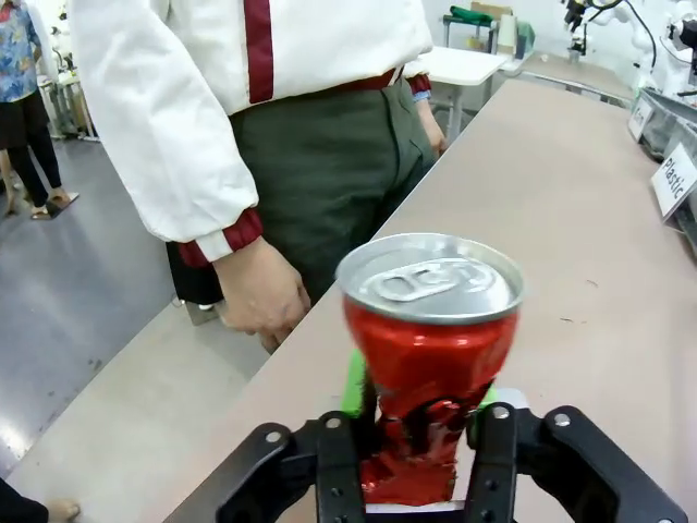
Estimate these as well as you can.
object width the can at (431, 300)	43 millimeters
